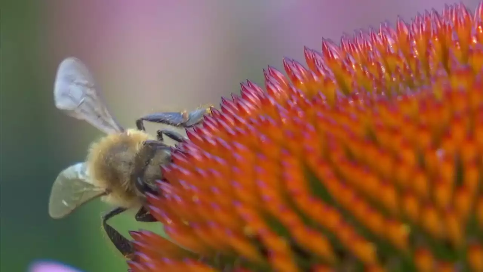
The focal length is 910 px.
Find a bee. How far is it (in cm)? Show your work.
Location: (111, 154)
Edges: (76, 58), (133, 251)
Size in pixels = √((133 - 76)² + (251 - 58)²) = 201 px
Physical size ≈ 1.1 cm
Distance from the camera = focal length × physical size / size in pixels = 910 × 1.1 / 201 = 5.0 cm
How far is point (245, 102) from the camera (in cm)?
4.5
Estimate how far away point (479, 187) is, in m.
0.04
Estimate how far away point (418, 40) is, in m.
0.05
